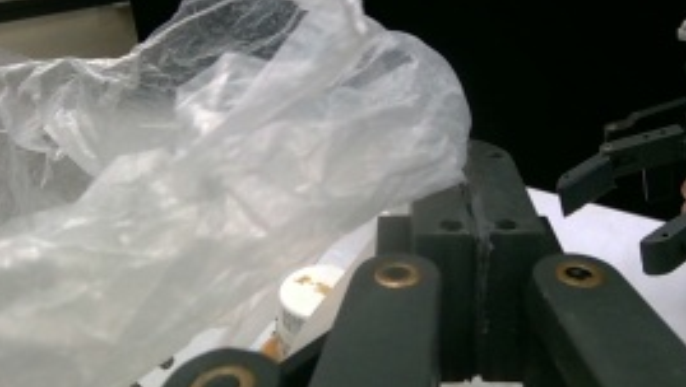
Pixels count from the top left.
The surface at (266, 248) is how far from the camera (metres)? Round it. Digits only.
0.11
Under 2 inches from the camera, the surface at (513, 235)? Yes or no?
No
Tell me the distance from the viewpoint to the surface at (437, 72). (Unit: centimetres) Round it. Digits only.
12
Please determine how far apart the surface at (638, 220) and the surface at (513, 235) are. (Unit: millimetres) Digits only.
544
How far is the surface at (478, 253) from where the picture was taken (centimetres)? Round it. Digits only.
8
